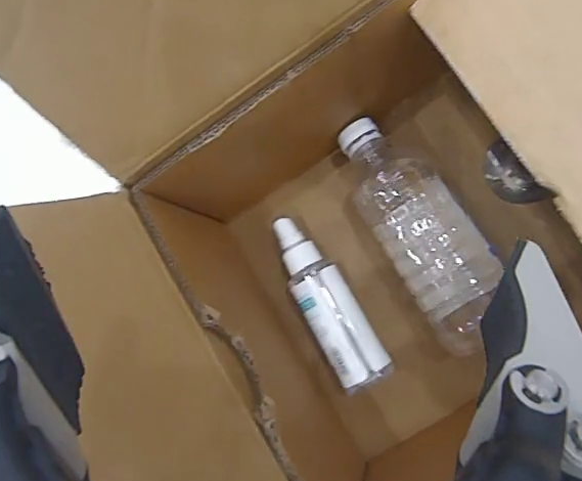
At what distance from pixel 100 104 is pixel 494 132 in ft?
0.927

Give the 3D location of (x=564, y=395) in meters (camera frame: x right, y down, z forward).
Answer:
(0.046, 0.026, 0.084)

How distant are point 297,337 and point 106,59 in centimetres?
23.8

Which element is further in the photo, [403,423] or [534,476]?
[403,423]

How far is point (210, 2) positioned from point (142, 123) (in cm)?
7.7

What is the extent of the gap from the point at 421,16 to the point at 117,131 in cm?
19.1

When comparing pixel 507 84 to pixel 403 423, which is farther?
pixel 403 423

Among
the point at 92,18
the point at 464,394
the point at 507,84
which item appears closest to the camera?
the point at 92,18

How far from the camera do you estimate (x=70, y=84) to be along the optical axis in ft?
0.787

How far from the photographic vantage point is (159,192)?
31.7cm

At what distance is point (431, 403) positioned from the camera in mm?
358

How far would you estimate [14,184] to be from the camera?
430 millimetres

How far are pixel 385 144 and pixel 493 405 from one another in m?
0.311

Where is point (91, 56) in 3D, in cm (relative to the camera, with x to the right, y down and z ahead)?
(-9.9, -9.1, 23.4)

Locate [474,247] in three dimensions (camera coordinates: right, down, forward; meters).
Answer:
(0.128, 0.005, 0.348)

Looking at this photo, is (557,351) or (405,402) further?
(405,402)

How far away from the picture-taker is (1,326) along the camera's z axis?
88 mm

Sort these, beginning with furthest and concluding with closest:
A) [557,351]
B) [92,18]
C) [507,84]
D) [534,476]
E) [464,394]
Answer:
[464,394]
[507,84]
[92,18]
[557,351]
[534,476]

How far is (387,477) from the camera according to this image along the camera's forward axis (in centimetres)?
32.8

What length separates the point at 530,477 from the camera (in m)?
0.073

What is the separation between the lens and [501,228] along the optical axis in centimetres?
36.0

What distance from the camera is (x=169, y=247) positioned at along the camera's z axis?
0.301m
